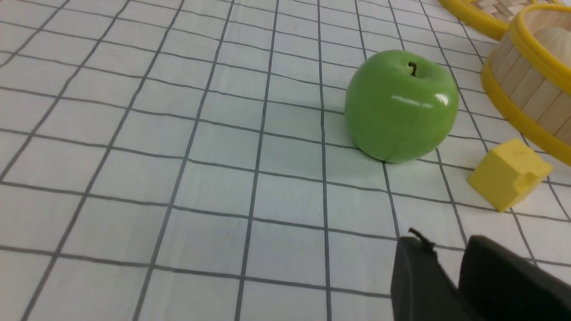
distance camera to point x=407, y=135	28 centimetres.
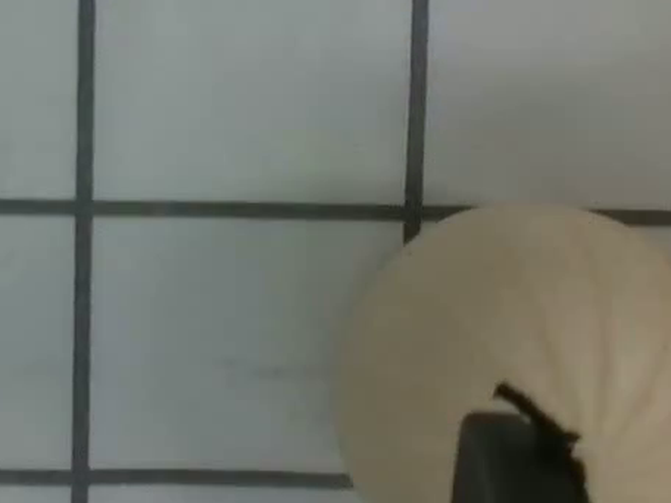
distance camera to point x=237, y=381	21 centimetres.
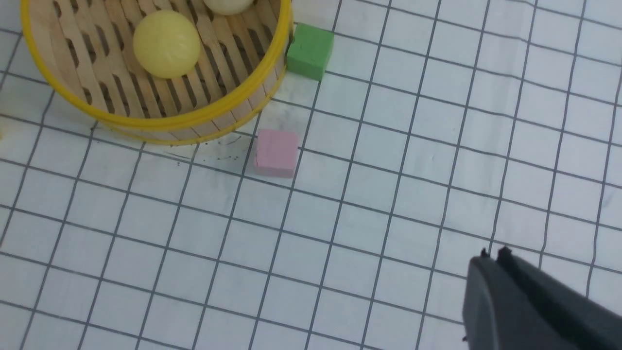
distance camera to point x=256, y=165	38 centimetres.
